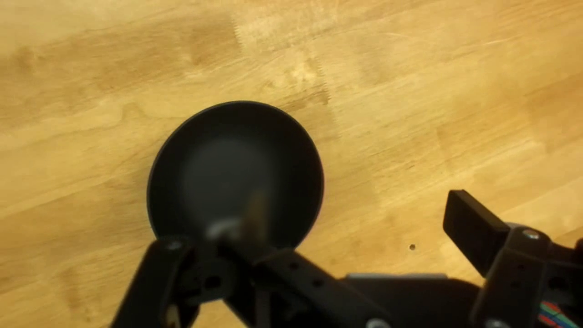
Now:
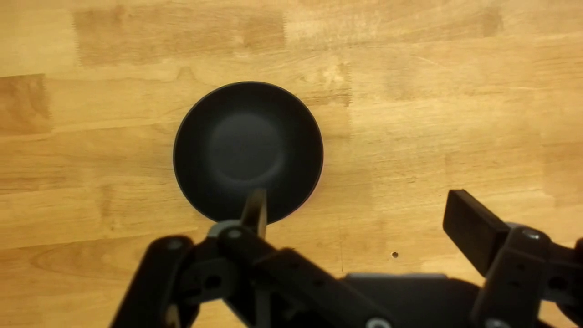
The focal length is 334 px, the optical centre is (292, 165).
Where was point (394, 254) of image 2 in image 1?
[411, 246]
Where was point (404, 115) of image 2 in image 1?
[387, 98]
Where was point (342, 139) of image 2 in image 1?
[330, 141]
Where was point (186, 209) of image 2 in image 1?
hidden
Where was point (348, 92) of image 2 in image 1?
[324, 88]
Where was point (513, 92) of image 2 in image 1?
[486, 49]
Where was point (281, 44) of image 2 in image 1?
[237, 52]
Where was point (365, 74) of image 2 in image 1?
[337, 64]
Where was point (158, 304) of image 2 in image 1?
on the gripper
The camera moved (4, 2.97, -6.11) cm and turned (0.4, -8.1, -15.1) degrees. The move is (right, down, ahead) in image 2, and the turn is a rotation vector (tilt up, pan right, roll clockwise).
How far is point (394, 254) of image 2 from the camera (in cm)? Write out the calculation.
In image 1: (411, 246)
Lens distortion: small
Corrected for the turn = (411, 246) rotated by (-0.4, 8.1, 15.1) degrees = (439, 290)
Shift in x = 439 - 394 = 45 px
Pixels from centre = 439 - 292 = 147 px
Depth = (focal length * move right - pixels from centre * move ahead) / shift = (334 * 4 - 147 * (-6.11)) / 45 = (1336 - (-898.17)) / 45 = 2234.17 / 45 = 49.6 cm
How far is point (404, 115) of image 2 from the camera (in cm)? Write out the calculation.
In image 1: (387, 98)
Lens distortion: small
Corrected for the turn = (387, 98) rotated by (-0.4, 8.1, 15.1) degrees = (455, 132)
Shift in x = 455 - 404 = 51 px
Pixels from centre = 455 - 292 = 163 px
Depth = (focal length * move right - pixels from centre * move ahead) / shift = (334 * 4 - 163 * (-6.11)) / 51 = (1336 - (-995.93)) / 51 = 2331.93 / 51 = 45.7 cm
